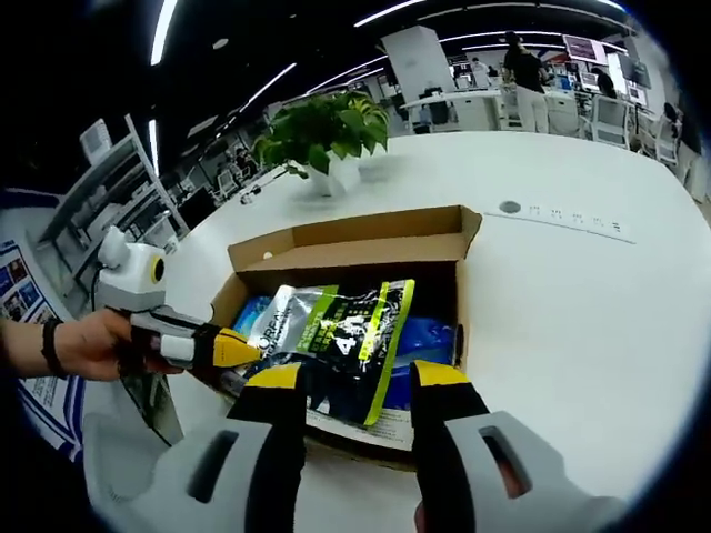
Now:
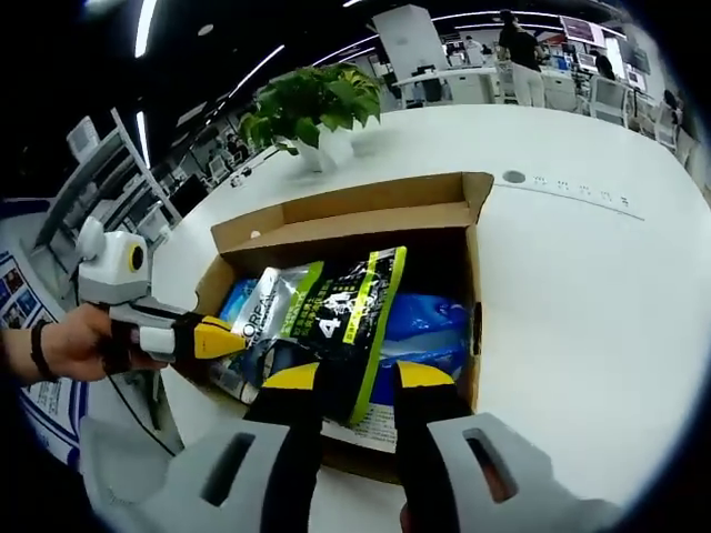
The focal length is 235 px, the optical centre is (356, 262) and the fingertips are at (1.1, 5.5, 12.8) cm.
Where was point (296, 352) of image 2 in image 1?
[313, 365]
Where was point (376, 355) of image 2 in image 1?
[388, 370]
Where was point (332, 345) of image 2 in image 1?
[349, 361]
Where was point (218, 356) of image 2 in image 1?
[234, 366]
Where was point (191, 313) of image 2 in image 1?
[208, 324]
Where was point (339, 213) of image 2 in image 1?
[347, 240]
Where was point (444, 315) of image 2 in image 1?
[436, 335]
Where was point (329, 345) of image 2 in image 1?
[346, 361]
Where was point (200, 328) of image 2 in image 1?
[219, 339]
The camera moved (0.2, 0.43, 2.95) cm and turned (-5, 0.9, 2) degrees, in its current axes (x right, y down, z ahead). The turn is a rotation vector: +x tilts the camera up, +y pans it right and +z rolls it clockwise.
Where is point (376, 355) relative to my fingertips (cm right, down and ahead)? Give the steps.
Same point in image 1: (388, 370)
Lens distortion: too large to triangulate
Estimated depth ≈ 12.6 cm
Right of the camera ≈ 1.1 cm
Down from the camera ≈ 5.3 cm
Offset = (right, down, depth) - fingertips = (1.1, 5.3, 12.6) - (1.1, 5.5, 12.8) = (0.0, -0.2, -0.2) cm
Is that point where the fingertips would close? yes
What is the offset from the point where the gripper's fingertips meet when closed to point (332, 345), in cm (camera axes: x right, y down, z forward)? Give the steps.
Same point in image 1: (349, 361)
Lens distortion: too large to triangulate
Estimated depth ≈ 13.7 cm
Right of the camera ≈ -1.5 cm
Down from the camera ≈ 5.1 cm
Offset = (right, down, depth) - fingertips = (-1.5, 5.1, 13.7) - (1.1, 5.5, 12.8) = (-2.6, -0.4, 0.9) cm
Is that point where the fingertips would close? maybe
